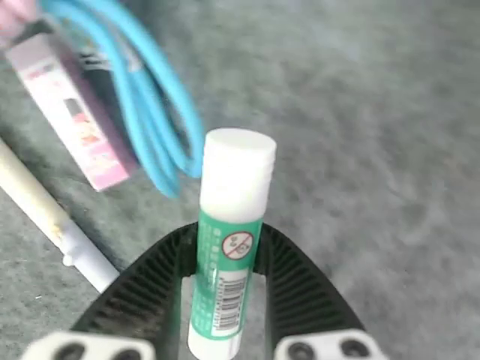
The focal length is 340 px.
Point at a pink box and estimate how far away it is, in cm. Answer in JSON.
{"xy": [68, 112], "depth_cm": 13.1}
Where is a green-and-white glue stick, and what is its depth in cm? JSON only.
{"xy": [229, 226], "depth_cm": 10.6}
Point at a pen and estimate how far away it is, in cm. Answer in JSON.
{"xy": [45, 217], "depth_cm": 15.9}
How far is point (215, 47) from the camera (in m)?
0.141
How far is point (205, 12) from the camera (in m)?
0.137
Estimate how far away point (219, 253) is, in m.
0.110
